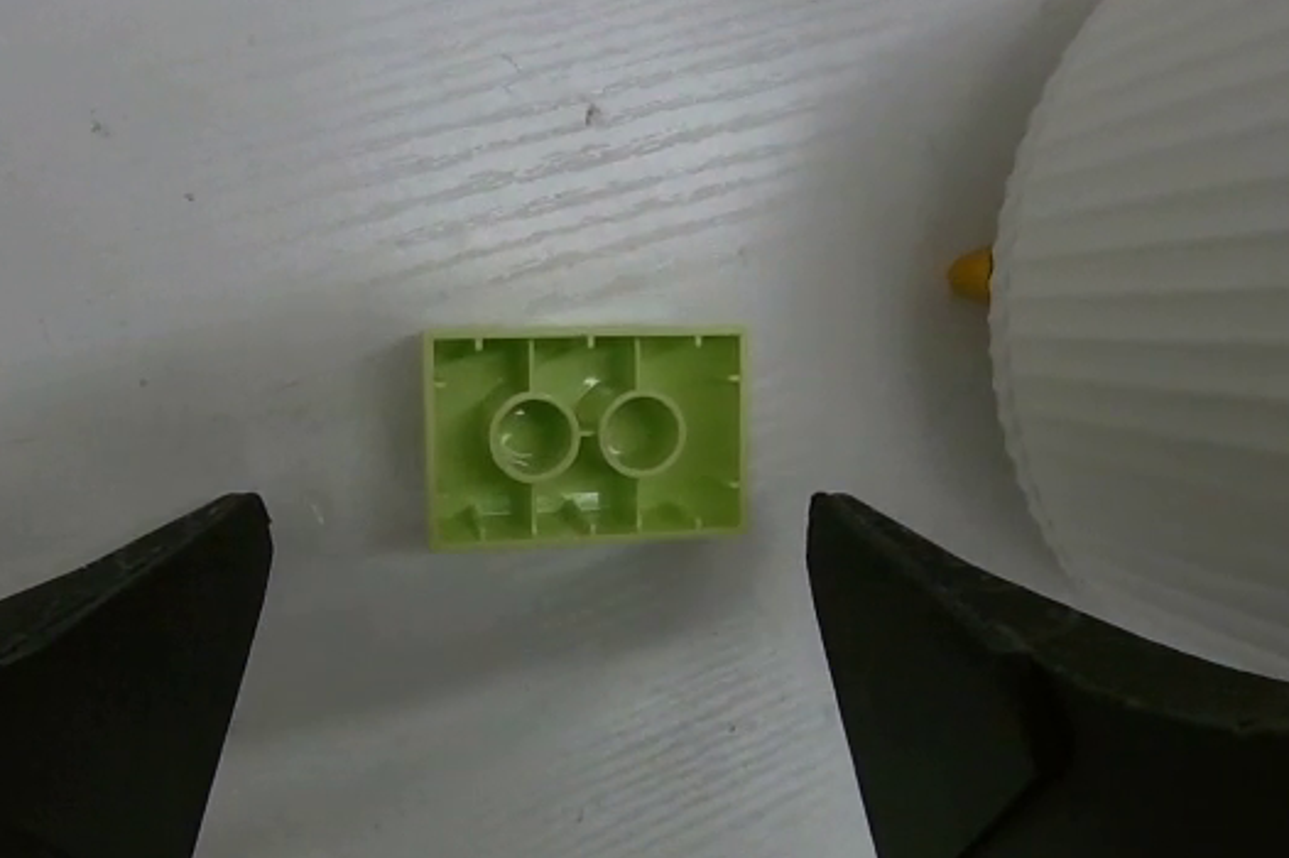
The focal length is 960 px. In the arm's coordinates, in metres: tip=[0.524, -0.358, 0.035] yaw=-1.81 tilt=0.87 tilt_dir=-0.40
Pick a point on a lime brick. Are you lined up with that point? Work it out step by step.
Lime brick: pixel (582, 435)
Going straight down, the gripper lands at: (530, 515)
Error right in the picture ≈ 0.006 m
Error up in the picture ≈ 0.014 m
Picture right, in the arm's axes = (cos(yaw), sin(yaw)) = (cos(-1.81), sin(-1.81)) = (-0.237, -0.972)
Picture up, in the arm's axes = (-sin(yaw), cos(yaw)) = (0.972, -0.237)
Move = error right × picture right + error up × picture up = 0.006 × (-0.237, -0.972) + 0.014 × (0.972, -0.237) = (0.012, -0.009) m
New position = tip + move = (0.524, -0.358) + (0.012, -0.009) = (0.536, -0.367) m
Length of the move = √(0.012² + (-0.009)²) = 0.015 m
Lined up (within 0.02 m)? 0.015 < 0.02, so yes
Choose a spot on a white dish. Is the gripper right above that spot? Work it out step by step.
White dish: pixel (1199, 300)
Going straight down, the gripper lands at: (530, 515)
Error right in the picture ≈ 0.069 m
Error up in the picture ≈ 0.030 m
Picture right, in the arm's axes = (cos(yaw), sin(yaw)) = (cos(-1.81), sin(-1.81)) = (-0.237, -0.972)
Picture up, in the arm's axes = (-sin(yaw), cos(yaw)) = (0.972, -0.237)
Move = error right × picture right + error up × picture up = 0.069 × (-0.237, -0.972) + 0.030 × (0.972, -0.237) = (0.013, -0.074) m
New position = tip + move = (0.524, -0.358) + (0.013, -0.074) = (0.537, -0.432) m
Length of the move = √(0.013² + (-0.074)²) = 0.075 m
Lined up (within 0.02 m)? 0.075 ≥ 0.02, so no
